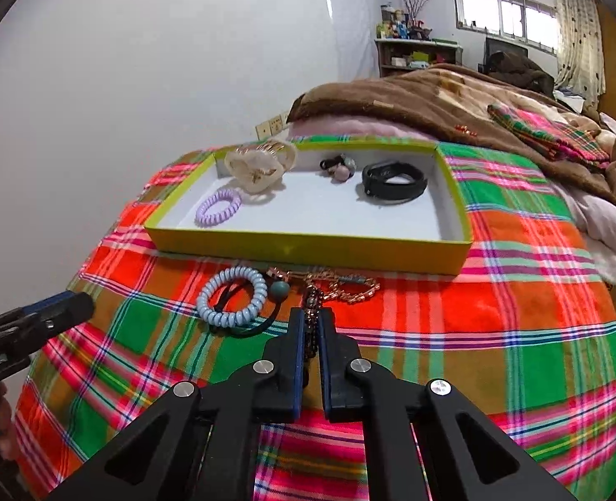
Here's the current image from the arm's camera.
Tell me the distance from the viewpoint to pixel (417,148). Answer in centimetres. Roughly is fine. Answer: That's 24cm.
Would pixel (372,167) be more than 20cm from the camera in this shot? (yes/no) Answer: Yes.
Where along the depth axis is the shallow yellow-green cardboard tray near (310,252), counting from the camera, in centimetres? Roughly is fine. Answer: Somewhere near 18cm.
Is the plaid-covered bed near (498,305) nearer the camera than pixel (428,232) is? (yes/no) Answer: Yes.
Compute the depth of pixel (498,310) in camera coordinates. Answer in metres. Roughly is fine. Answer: Looks like 0.13m.
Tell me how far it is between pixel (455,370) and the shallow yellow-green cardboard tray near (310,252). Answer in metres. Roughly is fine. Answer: That's roughly 0.12m.
